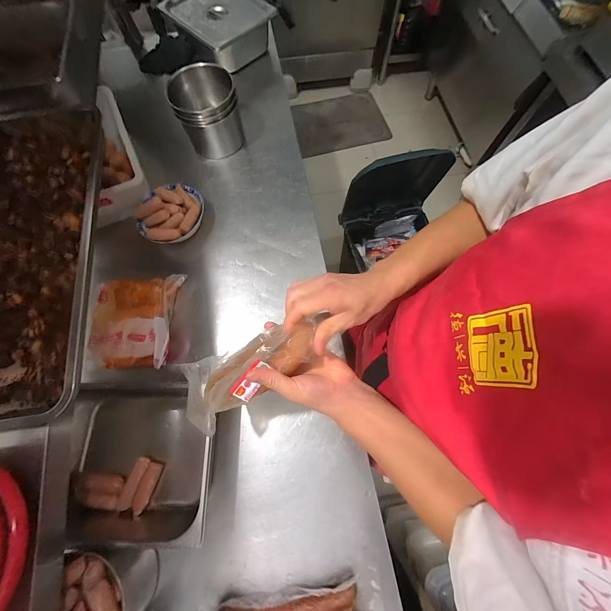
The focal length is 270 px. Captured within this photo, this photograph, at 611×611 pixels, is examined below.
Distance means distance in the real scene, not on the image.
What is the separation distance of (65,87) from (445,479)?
91.3 centimetres

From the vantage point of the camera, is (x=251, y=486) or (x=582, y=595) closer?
(x=582, y=595)

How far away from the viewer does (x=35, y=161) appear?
0.51m

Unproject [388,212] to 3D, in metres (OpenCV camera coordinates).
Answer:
(0.369, -0.415, 1.199)

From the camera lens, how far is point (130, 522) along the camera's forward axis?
49.4 centimetres

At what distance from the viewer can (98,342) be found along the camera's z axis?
58.5 cm

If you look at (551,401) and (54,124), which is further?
(54,124)

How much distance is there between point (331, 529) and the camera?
52.3cm

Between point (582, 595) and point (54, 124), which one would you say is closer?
point (582, 595)

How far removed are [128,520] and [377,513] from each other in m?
0.47

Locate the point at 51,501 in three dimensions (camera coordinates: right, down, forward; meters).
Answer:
(-0.441, 0.340, 0.468)

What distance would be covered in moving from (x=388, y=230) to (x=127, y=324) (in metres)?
1.08

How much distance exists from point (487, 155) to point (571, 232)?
151.1 cm

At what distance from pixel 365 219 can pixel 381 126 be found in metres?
1.41

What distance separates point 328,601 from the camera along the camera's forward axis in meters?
0.46

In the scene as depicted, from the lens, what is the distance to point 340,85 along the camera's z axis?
2269 mm

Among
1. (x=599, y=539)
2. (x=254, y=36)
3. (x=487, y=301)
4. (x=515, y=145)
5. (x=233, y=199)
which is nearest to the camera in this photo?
(x=599, y=539)

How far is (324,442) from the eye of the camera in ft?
1.84

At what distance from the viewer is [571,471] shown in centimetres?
15.7

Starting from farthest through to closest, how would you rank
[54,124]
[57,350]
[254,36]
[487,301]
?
[254,36]
[54,124]
[57,350]
[487,301]

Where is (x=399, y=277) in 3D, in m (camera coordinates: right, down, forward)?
(0.121, -0.036, 0.349)

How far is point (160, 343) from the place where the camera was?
0.58 m

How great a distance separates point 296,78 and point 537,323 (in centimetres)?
269.6
